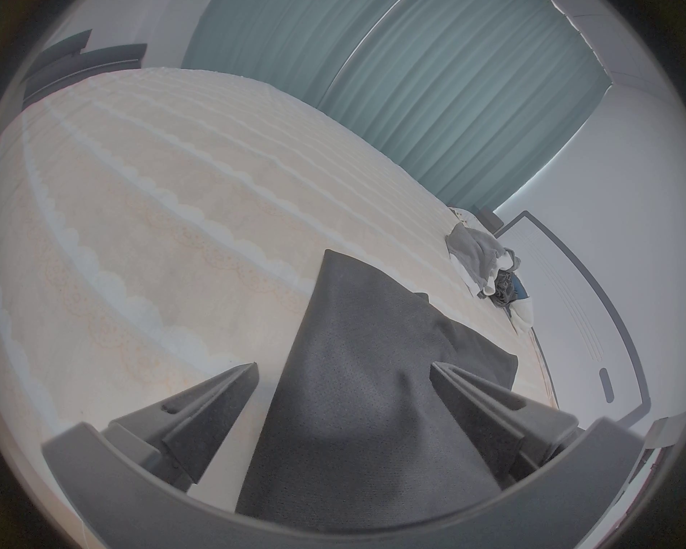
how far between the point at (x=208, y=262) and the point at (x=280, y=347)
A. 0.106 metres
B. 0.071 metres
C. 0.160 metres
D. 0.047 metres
B.
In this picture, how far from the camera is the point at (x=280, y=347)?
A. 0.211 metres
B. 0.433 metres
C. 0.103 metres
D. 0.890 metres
C.
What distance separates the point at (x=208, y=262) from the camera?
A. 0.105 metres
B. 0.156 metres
A.
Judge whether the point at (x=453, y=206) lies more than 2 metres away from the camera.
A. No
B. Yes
A.
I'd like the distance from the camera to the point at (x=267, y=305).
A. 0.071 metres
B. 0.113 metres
B.
